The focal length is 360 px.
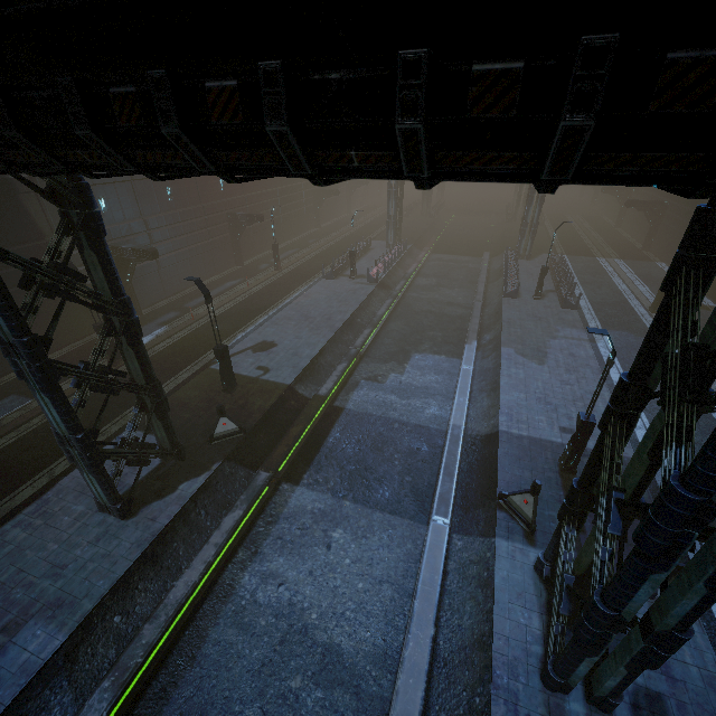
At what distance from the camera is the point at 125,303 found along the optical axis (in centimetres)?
1039

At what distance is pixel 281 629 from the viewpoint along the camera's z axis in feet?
32.8

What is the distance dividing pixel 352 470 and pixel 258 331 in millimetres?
12115

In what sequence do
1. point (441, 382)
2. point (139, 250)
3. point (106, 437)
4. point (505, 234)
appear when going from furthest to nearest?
point (505, 234), point (139, 250), point (441, 382), point (106, 437)

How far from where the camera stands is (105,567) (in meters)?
10.4

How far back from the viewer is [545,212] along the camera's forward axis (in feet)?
193

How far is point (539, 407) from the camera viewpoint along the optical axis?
1638cm

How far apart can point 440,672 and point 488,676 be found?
4.30 ft

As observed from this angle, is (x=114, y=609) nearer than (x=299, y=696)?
No

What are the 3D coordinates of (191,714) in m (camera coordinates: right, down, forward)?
(-3.96, 8.49, 8.53)

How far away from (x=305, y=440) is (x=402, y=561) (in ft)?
21.4

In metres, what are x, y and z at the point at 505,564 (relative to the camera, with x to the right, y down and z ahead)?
(4.27, 6.00, 10.40)

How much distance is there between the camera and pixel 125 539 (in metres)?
11.1

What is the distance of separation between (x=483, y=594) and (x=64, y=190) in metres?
15.1

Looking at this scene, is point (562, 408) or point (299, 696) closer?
point (299, 696)

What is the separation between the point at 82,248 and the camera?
9750mm

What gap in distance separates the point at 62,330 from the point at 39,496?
12.7 m

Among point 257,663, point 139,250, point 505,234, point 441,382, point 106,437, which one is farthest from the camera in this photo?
point 505,234

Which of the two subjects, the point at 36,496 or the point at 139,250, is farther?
the point at 139,250

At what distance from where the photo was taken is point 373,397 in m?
18.9

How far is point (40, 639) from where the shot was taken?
8.92m

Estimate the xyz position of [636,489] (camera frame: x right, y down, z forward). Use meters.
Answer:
(5.99, 2.83, 7.71)

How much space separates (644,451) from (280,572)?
1042 centimetres
